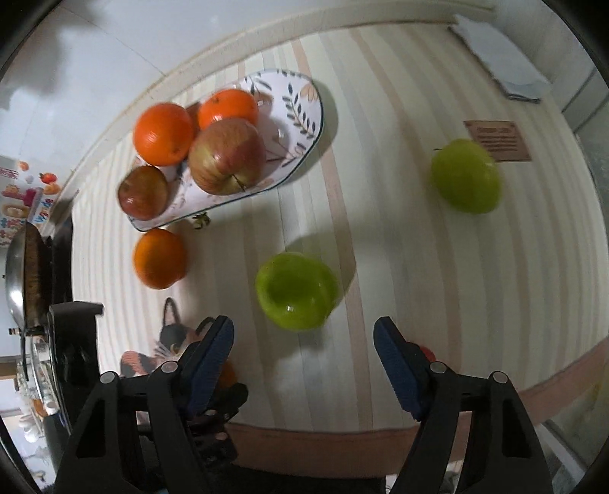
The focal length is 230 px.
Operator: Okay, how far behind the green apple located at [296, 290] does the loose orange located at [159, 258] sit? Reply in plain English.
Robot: The depth of the loose orange located at [159, 258] exceeds that of the green apple located at [296, 290] by 4.9 centimetres.
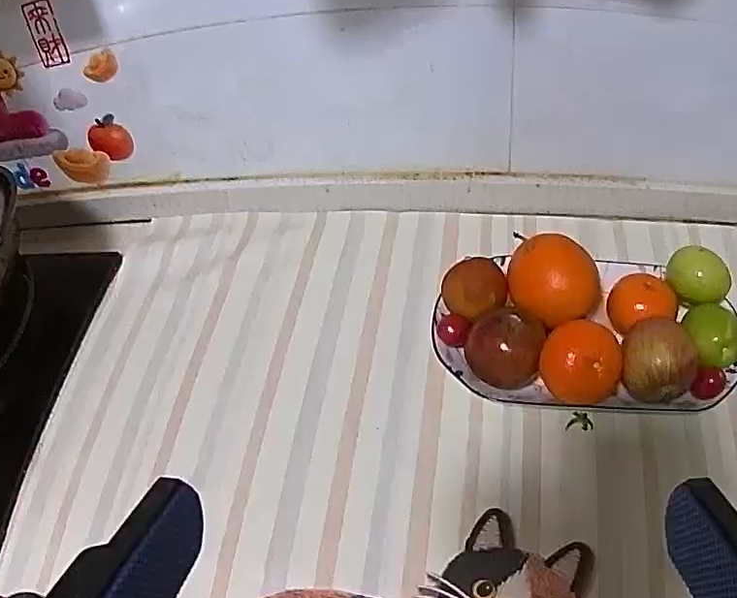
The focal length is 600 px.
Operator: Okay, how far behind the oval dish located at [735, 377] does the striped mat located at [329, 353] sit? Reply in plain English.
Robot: The depth of the striped mat located at [329, 353] exceeds that of the oval dish located at [735, 377] by 10.8 centimetres.
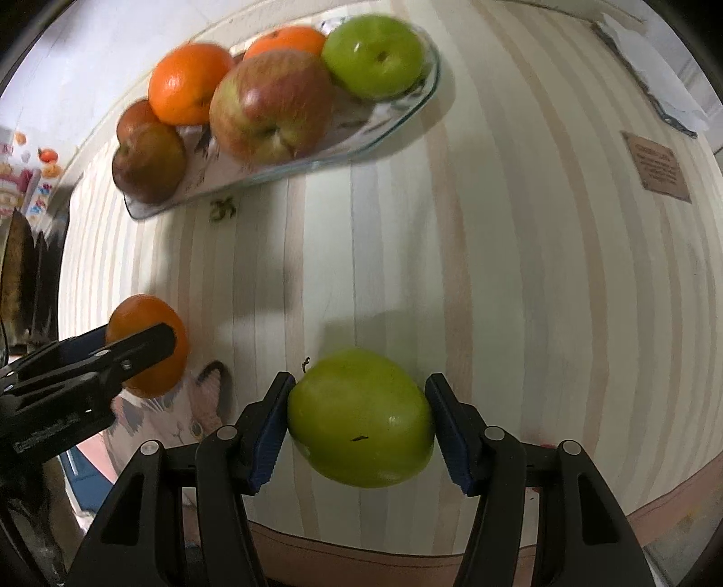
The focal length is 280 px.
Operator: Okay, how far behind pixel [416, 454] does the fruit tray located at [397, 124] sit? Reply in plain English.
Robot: The depth of the fruit tray located at [397, 124] exceeds that of pixel [416, 454] by 2.5 centimetres.
